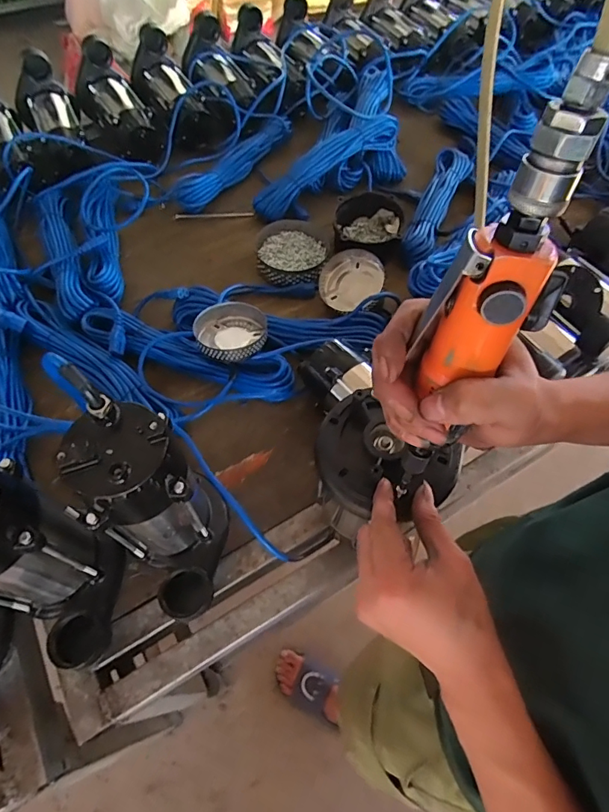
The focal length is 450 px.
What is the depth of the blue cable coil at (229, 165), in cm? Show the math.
Endpoints: (176, 205), (289, 120)
Real size ≈ 29.5 cm
Size in the image = sqrt((289 - 176)^2 + (205 - 120)^2) = 141 px
Distance = focal length * real size / size in the image = 450 * 29.5 / 141 = 94.1 cm
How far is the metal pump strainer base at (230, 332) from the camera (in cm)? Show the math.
Endpoints: (192, 332), (267, 332)
Real size ≈ 11.3 cm
Size in the image = 267 - 192 = 75 px
Distance = focal length * real size / size in the image = 450 * 11.3 / 75 = 67.8 cm
